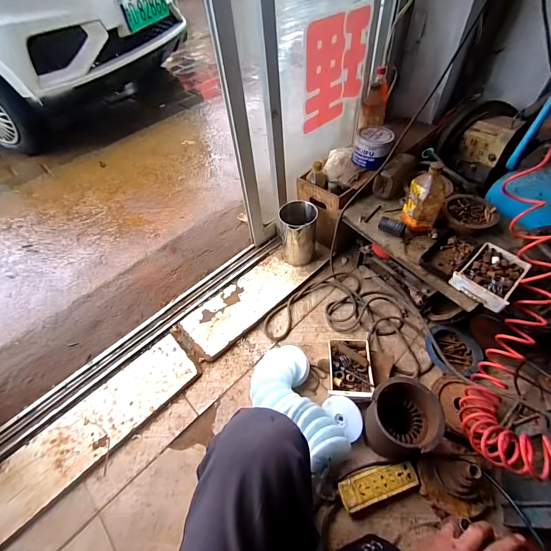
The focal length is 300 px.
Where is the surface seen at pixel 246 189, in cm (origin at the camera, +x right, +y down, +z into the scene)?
(-9.8, -29.4, 101.8)

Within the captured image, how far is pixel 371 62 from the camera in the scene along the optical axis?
1.13m

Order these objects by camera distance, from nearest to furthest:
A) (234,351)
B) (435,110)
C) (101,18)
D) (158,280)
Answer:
(234,351)
(158,280)
(435,110)
(101,18)

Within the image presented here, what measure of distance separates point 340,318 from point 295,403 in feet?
1.17

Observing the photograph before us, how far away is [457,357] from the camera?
893mm

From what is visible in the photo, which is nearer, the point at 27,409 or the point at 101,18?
the point at 27,409

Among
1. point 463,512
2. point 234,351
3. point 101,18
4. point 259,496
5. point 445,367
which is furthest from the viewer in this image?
point 101,18

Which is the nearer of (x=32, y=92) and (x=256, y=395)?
(x=256, y=395)

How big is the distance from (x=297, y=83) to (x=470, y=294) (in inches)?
30.85

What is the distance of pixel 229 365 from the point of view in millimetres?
959

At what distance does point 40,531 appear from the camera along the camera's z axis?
74.6 cm

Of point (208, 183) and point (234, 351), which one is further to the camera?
point (208, 183)

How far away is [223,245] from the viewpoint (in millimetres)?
1249

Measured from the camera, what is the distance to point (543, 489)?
61.4cm

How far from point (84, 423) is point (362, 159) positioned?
1.25 m

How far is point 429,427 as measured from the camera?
2.165ft

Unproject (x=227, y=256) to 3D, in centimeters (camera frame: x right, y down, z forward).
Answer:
(-20.3, -7.9, 124.8)

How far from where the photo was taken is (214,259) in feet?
4.05

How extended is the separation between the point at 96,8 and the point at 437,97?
5.604 feet

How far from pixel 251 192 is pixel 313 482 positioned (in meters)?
0.87

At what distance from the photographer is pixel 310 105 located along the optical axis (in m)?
0.98

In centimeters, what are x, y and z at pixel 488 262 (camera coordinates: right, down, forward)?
(58.1, -3.6, 81.2)

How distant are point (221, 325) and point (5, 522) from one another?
72.7 centimetres
